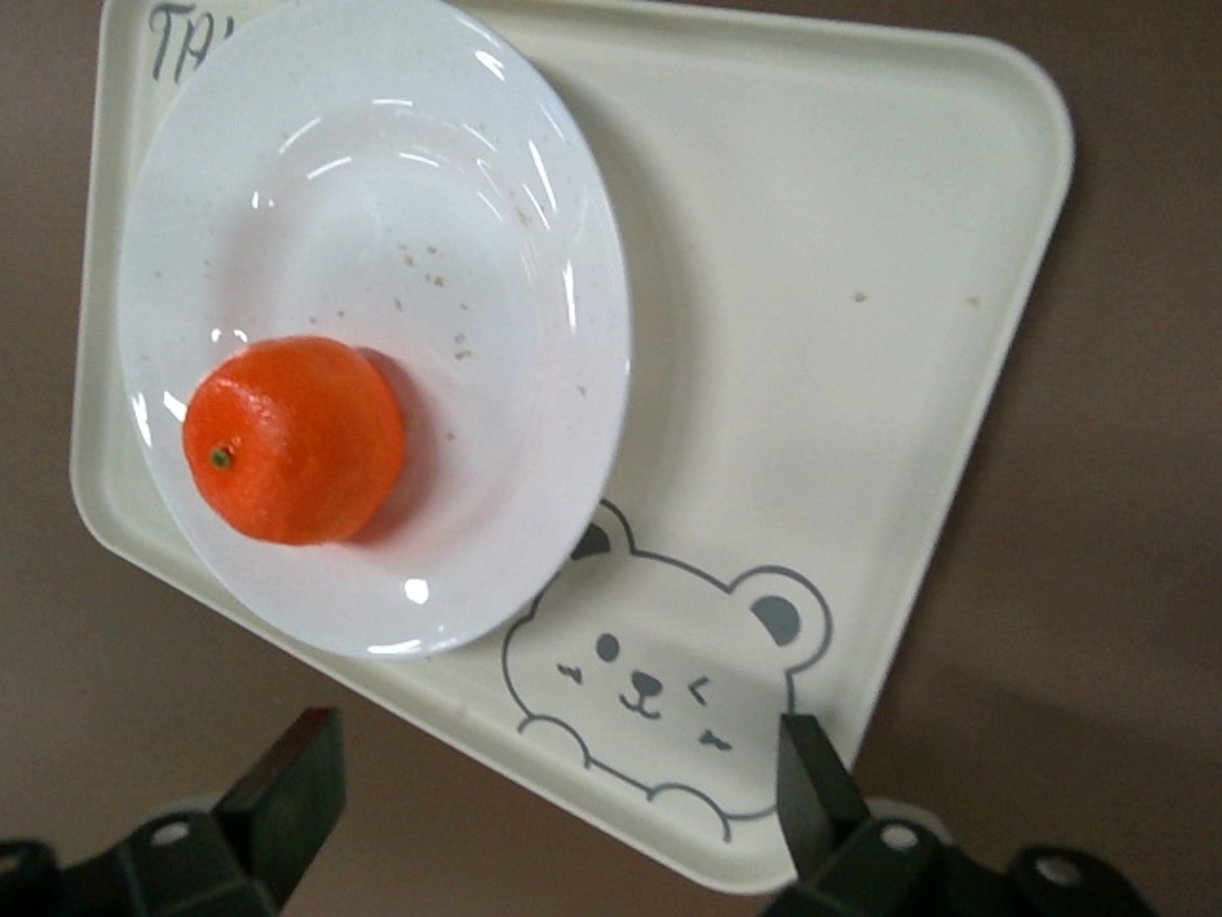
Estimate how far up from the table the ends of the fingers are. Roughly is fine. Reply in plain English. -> The drop is 96 mm.
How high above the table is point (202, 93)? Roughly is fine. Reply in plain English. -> Its height is 24 mm.
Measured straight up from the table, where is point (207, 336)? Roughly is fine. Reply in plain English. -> It's 17 mm up.
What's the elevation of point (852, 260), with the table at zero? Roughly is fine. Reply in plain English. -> It's 0 mm up.
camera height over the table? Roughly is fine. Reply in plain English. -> It's 233 mm up.
